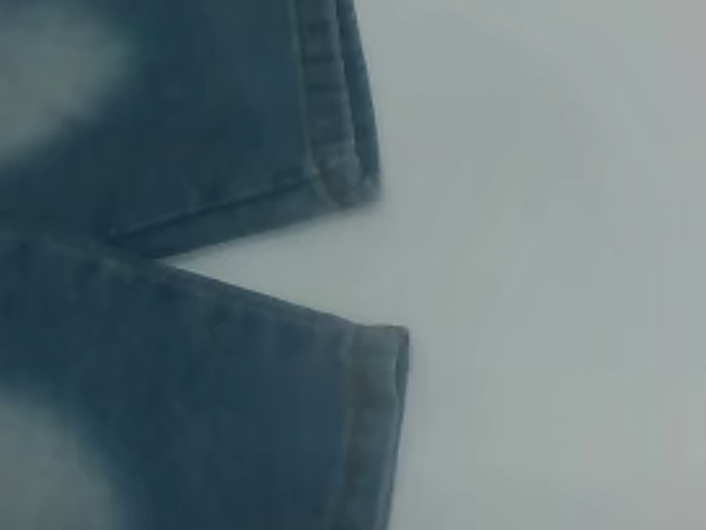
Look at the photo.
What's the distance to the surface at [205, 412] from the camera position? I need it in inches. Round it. About 20 in.
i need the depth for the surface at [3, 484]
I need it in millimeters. About 499 mm.
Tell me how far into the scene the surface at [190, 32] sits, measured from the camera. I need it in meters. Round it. About 0.64 m.
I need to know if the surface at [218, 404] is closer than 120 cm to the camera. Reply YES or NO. YES.
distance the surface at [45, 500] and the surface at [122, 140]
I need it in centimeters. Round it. About 16 cm.
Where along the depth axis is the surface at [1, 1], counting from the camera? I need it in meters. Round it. About 0.66 m.
